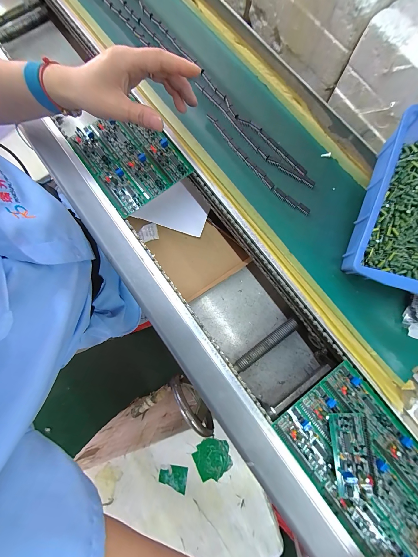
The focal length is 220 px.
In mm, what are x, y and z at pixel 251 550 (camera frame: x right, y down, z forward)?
(86, 554, 448)

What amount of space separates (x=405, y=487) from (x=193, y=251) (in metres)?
0.424

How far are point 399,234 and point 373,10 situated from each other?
0.331 m

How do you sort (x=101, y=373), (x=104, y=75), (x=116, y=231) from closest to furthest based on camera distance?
(x=104, y=75)
(x=116, y=231)
(x=101, y=373)

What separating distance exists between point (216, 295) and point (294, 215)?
7.27 inches

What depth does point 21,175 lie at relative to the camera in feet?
0.846

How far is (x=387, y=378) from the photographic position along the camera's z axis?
0.863ft

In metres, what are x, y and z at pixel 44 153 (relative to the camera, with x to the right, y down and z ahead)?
(-0.250, -0.190, 0.333)

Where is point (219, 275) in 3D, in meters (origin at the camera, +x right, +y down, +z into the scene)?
(0.020, -0.006, 0.405)

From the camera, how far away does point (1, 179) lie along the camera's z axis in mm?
231

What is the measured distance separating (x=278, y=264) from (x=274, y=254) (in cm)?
1.4

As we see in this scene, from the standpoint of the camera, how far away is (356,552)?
24.0 centimetres

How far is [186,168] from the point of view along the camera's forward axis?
1.087ft

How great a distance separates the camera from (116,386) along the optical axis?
2.901ft

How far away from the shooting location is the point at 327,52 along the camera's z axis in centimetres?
38.3

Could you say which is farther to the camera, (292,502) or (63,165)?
(63,165)

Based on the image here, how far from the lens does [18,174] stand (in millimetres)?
256

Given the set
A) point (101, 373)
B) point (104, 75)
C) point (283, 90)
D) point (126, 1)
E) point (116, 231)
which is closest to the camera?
point (104, 75)

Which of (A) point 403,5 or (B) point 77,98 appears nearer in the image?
(B) point 77,98

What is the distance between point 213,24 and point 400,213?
449mm

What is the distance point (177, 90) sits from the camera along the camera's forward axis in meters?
0.268

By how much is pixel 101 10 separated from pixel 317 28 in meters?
0.382

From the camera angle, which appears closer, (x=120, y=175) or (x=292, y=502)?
(x=292, y=502)
